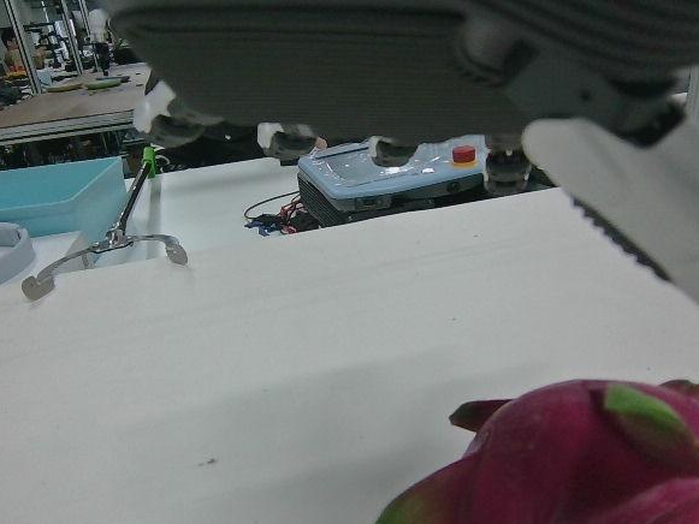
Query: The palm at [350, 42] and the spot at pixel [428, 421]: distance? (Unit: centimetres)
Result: 27.6 cm
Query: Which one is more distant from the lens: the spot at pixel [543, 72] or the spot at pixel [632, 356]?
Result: the spot at pixel [632, 356]
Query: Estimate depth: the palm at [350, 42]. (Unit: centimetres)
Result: 8.0 cm
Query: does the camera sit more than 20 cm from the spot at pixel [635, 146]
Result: no
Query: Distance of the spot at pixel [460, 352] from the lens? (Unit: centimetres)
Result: 37.9 cm
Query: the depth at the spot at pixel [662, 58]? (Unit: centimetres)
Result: 7.1 cm
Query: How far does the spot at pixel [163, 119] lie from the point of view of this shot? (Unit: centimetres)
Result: 17.2 cm
